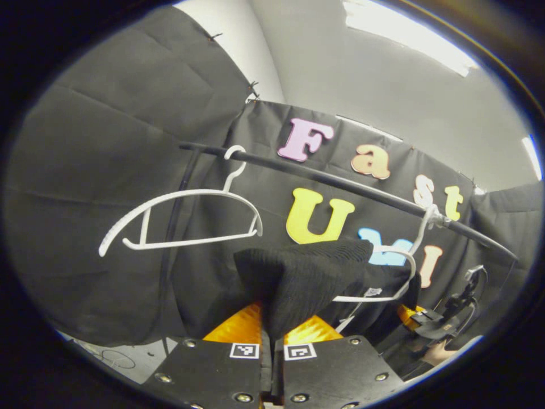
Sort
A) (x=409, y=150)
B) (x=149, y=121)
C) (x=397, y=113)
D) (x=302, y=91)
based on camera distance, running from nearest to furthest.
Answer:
1. (x=149, y=121)
2. (x=409, y=150)
3. (x=397, y=113)
4. (x=302, y=91)

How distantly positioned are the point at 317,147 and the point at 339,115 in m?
2.09

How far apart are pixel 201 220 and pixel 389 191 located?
1.07 m

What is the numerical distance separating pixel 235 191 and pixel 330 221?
1.762 ft

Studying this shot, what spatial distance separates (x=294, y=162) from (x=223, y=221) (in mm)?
552

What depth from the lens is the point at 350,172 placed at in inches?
37.23

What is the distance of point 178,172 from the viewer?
32.44 inches

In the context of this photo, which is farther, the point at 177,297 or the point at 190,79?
the point at 177,297

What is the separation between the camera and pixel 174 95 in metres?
0.62

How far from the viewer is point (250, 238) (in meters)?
0.90

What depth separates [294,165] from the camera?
0.937ft

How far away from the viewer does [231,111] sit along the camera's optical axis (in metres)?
1.05

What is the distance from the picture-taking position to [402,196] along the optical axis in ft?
2.69

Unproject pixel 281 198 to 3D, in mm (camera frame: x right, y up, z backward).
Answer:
(49, 36, -947)

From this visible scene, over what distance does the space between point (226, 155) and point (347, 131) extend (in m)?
1.02

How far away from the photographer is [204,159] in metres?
0.96

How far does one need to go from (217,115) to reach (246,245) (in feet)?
2.89

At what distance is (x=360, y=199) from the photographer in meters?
0.88

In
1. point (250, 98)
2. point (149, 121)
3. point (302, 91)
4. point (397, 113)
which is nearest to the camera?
point (149, 121)

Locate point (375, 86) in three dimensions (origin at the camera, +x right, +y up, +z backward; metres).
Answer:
(1.298, 1.705, -1.521)

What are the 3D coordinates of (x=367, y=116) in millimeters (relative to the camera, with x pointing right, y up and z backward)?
(1430, 1526, -2166)

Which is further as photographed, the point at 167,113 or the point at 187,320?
the point at 187,320
